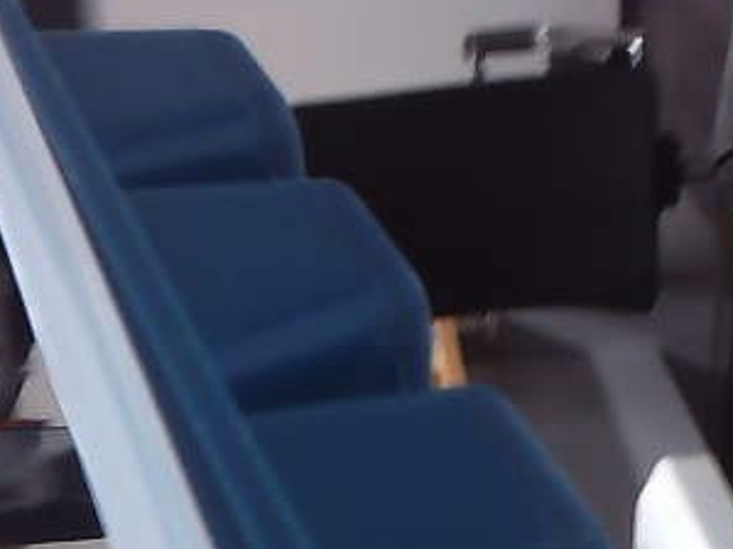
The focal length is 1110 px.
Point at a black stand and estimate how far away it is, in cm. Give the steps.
Position in the image: (496, 185)
Edges: (475, 78), (524, 308)
Size in the image = sqrt((524 - 475)^2 + (308 - 78)^2) = 235 px
Real size ≈ 37.8 cm
Depth = focal length * real size / size in the image = 1110 * 37.8 / 235 = 178.5 cm
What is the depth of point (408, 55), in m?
2.780
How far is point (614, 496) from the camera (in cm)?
214.6
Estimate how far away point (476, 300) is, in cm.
179.9
